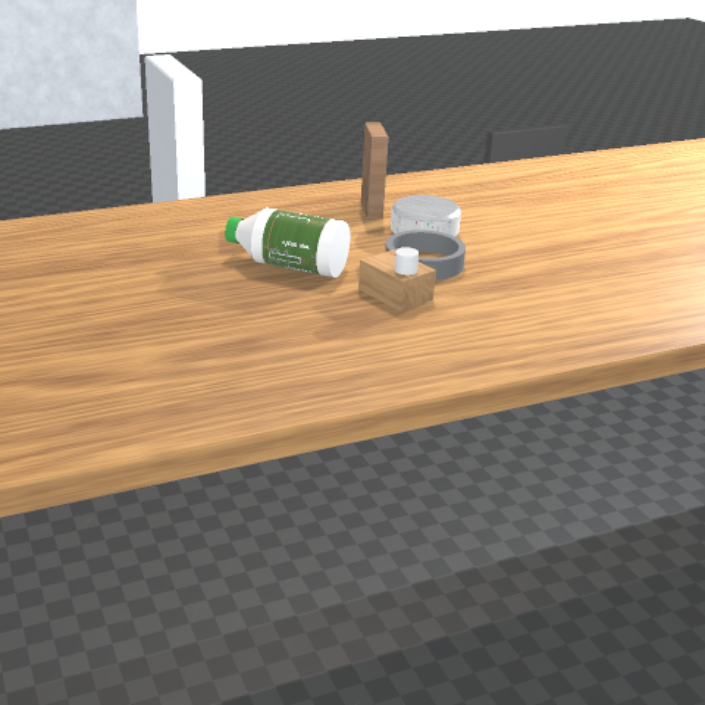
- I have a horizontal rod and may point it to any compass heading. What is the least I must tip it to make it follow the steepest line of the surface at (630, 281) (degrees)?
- About 0 deg.
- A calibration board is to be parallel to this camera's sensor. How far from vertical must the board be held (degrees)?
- About 29 deg.
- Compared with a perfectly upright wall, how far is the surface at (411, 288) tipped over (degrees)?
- About 0 deg.
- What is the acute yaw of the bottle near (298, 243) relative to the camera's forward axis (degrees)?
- About 70 deg.
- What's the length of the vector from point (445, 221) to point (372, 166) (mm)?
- About 123 mm.
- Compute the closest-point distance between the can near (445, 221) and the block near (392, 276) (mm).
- About 108 mm.
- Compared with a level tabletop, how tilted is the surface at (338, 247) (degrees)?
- About 89 deg.
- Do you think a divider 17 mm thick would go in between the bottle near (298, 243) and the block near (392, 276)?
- Yes.
